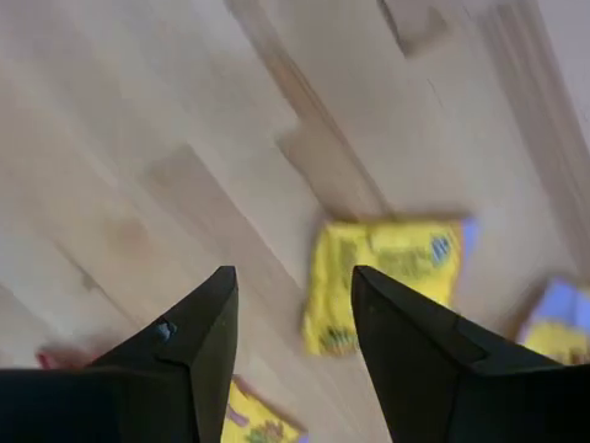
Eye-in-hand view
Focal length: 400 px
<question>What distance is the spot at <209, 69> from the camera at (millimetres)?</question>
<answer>Approx. 150mm.</answer>
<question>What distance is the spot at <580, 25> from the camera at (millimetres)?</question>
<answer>Approx. 142mm.</answer>
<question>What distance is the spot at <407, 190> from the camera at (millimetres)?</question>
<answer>Approx. 172mm.</answer>
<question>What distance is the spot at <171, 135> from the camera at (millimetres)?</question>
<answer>Approx. 163mm.</answer>
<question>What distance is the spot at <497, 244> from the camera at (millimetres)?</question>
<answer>Approx. 183mm.</answer>
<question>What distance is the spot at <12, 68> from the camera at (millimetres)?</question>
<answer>Approx. 150mm.</answer>
